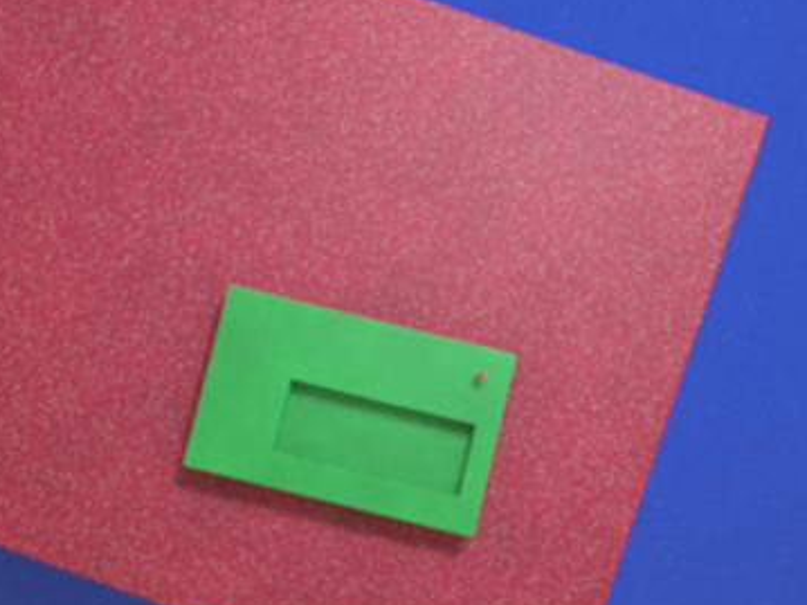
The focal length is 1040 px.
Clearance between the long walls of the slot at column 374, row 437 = 2 in
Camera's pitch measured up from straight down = 9 degrees
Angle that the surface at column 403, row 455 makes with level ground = 0 degrees
